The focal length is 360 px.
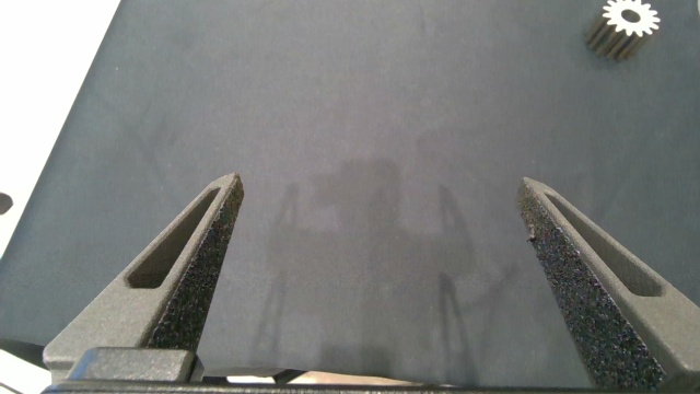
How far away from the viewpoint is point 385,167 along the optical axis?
0.856 feet

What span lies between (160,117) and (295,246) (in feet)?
0.500

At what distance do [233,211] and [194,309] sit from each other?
0.125 feet

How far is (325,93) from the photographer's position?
0.935 feet

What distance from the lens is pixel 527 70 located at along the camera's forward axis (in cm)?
29.2

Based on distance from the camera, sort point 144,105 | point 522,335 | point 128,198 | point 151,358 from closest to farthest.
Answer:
point 151,358 < point 522,335 < point 128,198 < point 144,105

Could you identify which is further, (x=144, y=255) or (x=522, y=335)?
(x=522, y=335)

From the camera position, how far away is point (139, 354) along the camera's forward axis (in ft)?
0.200

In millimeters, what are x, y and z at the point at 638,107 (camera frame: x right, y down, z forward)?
(228, -70, 278)

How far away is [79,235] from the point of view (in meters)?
0.242

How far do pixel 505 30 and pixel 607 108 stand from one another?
0.106 m

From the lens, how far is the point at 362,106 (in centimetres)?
28.0

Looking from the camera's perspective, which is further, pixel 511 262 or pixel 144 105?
pixel 144 105

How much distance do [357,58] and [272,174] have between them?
0.124 m

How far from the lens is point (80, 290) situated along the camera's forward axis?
0.750 ft

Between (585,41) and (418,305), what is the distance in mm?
269

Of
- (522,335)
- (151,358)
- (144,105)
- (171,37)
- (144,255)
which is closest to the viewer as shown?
(151,358)

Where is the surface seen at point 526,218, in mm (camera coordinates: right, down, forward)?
(60, 7, 119)

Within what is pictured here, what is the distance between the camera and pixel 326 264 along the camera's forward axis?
235 mm

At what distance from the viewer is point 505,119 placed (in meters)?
0.275

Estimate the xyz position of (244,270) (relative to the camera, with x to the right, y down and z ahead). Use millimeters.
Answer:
(-69, 49, 234)

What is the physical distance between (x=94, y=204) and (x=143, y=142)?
0.182 feet

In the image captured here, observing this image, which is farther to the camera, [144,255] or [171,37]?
[171,37]
